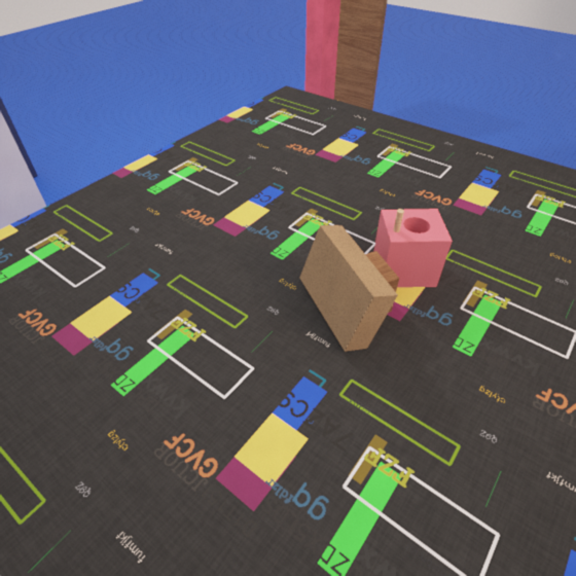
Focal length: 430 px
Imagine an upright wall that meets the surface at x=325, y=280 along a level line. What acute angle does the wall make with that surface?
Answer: Roughly 18 deg
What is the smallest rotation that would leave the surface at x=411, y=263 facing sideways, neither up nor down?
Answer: Roughly 0 deg
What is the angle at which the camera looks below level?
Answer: Roughly 45 deg
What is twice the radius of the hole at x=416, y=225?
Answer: Roughly 33 mm
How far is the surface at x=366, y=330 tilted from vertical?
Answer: Roughly 0 deg
